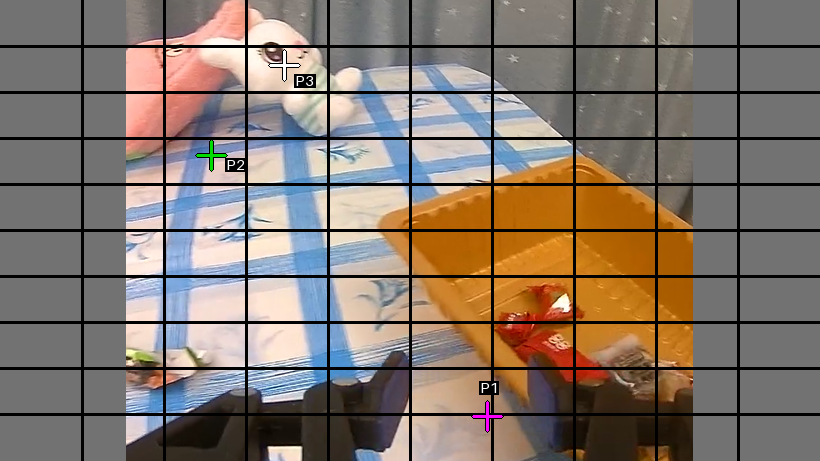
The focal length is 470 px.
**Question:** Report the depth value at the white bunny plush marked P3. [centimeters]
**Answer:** The distance from the camera to the white bunny plush marked P3 is 48.1 cm.

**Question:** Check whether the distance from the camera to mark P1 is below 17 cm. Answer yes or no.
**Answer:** No

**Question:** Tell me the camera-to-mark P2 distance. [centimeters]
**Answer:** The z-distance from the camera to mark P2 is 52.0 cm.

